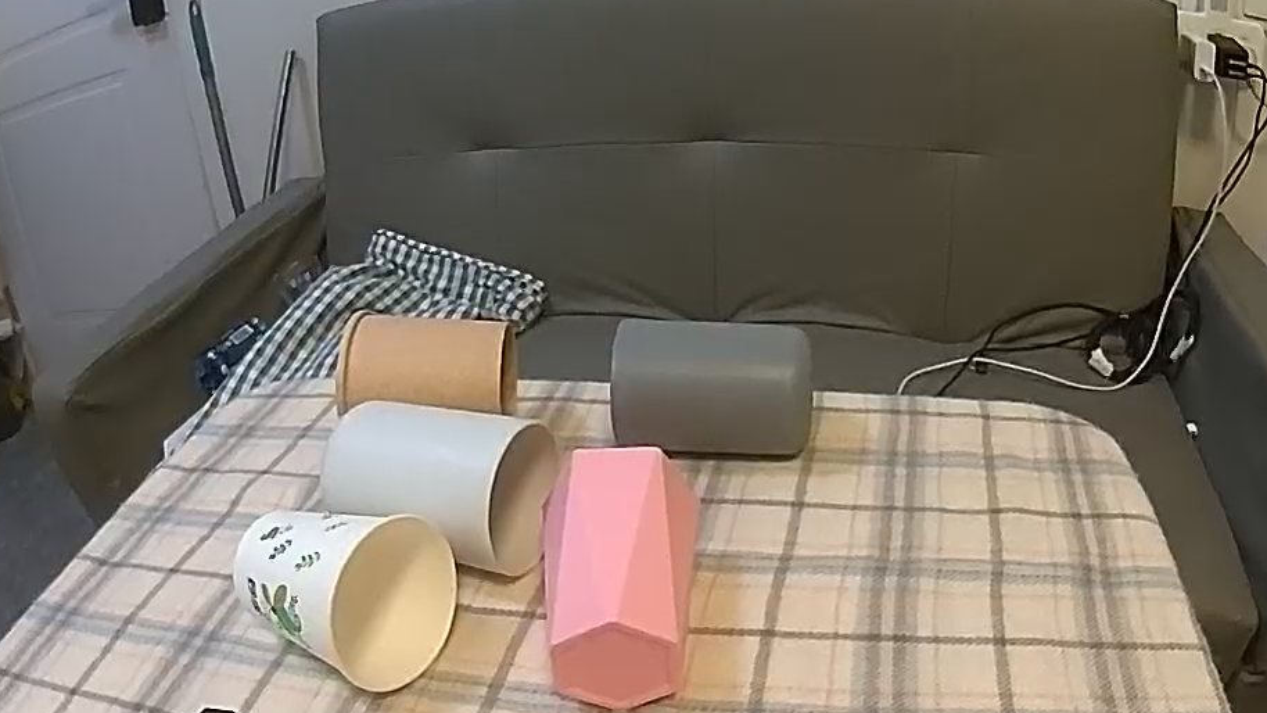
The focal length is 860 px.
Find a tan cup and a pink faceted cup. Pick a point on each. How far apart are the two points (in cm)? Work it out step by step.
Tan cup: pixel (424, 361), depth ≈ 43.5 cm
Pink faceted cup: pixel (617, 572), depth ≈ 31.0 cm
Gap in the image plane ≈ 13.9 cm
Depth gap = 43.5 − 31.0 = 12.5 cm
Straight-line distance = √(gap in the image plane² + depth gap²) = √(13.9² + 12.5²) = 18.7 cm
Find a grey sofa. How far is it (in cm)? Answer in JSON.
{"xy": [736, 140], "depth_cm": 98.1}
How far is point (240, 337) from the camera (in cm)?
101.7
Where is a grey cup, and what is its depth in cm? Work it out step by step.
Location: (709, 387)
Edges: (609, 385), (812, 395)
Apparent size = √((812 − 609)² + (395 − 385)²) = 203 px
Physical size ≈ 10.3 cm
Depth = focal length × physical size / apparent size = 860 × 10.3 / 203 = 43.6 cm
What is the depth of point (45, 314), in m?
1.682
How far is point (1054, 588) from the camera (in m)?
0.354
